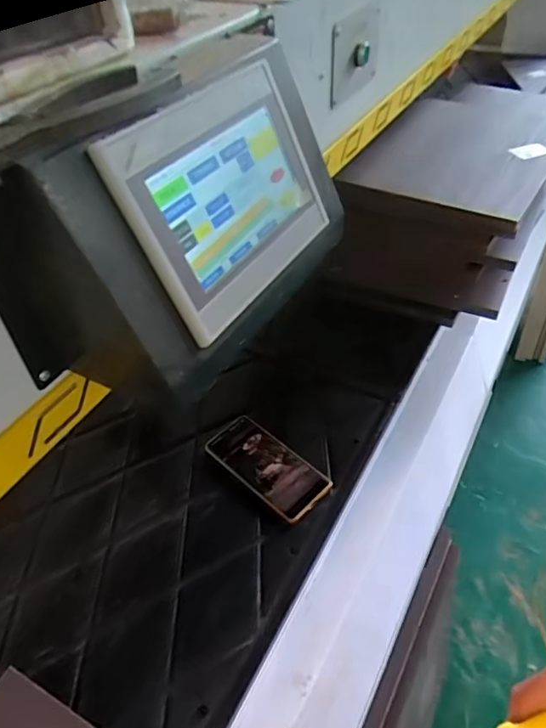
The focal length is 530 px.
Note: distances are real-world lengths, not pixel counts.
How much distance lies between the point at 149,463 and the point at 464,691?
1023mm

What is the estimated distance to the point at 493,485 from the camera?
63.52 inches

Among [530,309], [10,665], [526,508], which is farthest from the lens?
[530,309]

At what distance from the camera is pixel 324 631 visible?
591 mm

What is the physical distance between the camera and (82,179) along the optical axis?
0.317 meters

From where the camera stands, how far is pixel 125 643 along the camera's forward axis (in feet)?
1.792

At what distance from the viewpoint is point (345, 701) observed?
1.897ft

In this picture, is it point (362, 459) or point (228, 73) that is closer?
point (228, 73)

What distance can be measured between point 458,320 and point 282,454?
1.261ft

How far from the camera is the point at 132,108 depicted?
0.340 meters

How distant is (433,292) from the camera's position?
2.709 feet

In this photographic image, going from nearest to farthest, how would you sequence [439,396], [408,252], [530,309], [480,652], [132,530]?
[132,530] < [408,252] < [439,396] < [480,652] < [530,309]

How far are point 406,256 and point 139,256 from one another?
56.3 centimetres

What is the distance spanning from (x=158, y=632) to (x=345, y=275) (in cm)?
58.8

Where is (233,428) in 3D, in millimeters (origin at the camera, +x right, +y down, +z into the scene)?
(-54, 88, 725)

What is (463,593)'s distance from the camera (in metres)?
1.387

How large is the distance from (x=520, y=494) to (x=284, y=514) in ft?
3.997

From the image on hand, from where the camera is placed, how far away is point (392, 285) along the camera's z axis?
2.796 feet

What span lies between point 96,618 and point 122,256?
419mm

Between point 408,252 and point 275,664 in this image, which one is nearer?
point 275,664

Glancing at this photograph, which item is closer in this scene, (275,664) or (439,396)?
(275,664)

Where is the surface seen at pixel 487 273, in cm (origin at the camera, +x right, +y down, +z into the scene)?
(32.4, -13.7, 80.3)

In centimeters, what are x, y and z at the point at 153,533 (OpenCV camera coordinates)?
(-14.3, 20.4, 63.4)
